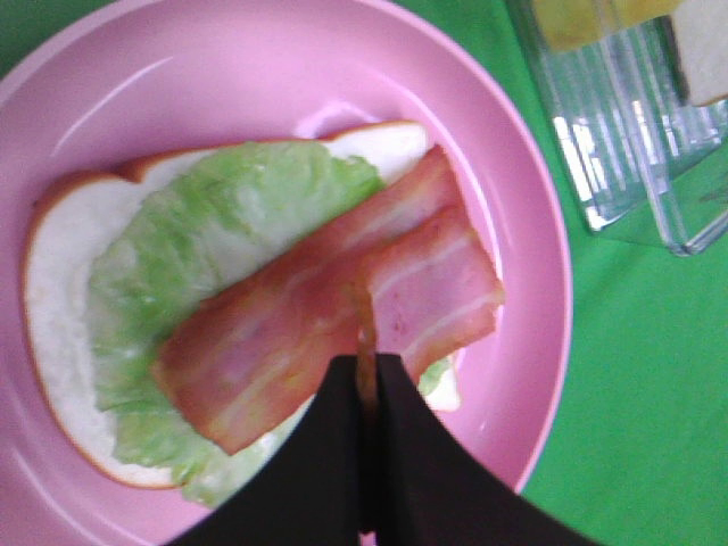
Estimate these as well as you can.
[INFO] true distance the spot at [499, 265] to the green lettuce leaf seen at [206, 243]: 0.126 m
[INFO] straight-line distance the white bread slice seen at [63, 262] to the bacon strip seen at [274, 342]: 0.059 m
[INFO] the spot at [620, 224] distance from viewpoint: 0.277 m
[INFO] the bacon strip seen at [274, 342] distance to camera: 0.157 m
[INFO] the spot at [692, 355] distance from viewpoint: 0.312 m
[INFO] the white bread slice seen at [63, 262] depth value: 0.147 m
[INFO] the green lettuce leaf seen at [206, 243] range from camera: 0.155 m
[INFO] 3D distance between the spot at [404, 479] and the spot at [21, 346]: 0.126 m
